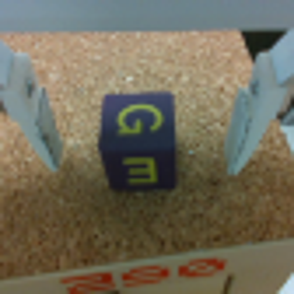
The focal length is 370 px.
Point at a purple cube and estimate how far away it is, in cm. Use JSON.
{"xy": [145, 145], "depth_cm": 16.4}
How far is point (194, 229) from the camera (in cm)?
16.8
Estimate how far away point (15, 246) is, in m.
0.169
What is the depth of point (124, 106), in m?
0.175
